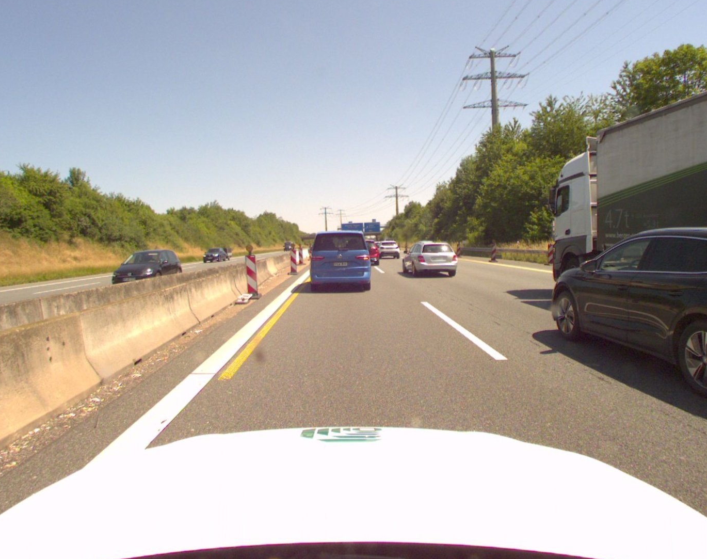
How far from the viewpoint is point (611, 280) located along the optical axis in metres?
6.36

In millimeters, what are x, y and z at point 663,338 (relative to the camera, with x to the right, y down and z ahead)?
(3248, 596, 5477)

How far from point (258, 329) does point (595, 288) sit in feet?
17.7

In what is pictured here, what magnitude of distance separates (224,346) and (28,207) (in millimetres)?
46300

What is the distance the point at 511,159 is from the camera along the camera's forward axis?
49.8 m

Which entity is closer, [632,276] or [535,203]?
[632,276]

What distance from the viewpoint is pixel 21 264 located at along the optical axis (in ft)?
123

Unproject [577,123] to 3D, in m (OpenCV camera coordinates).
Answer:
(20.28, -14.08, 45.38)

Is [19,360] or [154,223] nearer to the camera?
[19,360]

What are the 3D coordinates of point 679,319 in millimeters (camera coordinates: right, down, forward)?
(3301, 380, 5273)

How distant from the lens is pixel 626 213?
11003mm

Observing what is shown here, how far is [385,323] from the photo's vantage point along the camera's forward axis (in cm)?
930

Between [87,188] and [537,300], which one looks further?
[87,188]

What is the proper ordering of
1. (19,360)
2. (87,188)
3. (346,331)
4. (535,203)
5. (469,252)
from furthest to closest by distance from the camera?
(87,188), (469,252), (535,203), (346,331), (19,360)

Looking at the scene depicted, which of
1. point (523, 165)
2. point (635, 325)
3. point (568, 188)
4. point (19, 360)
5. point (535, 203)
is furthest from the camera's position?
point (523, 165)

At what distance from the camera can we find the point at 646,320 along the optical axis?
5.69 m

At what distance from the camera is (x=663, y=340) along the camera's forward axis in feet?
17.9

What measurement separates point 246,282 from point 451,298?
5.46 meters

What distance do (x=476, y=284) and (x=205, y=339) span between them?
11.1 meters

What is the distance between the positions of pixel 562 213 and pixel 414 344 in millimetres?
8463

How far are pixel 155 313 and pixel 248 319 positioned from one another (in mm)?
2631

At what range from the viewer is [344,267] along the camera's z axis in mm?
14919

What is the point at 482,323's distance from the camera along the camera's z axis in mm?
9268
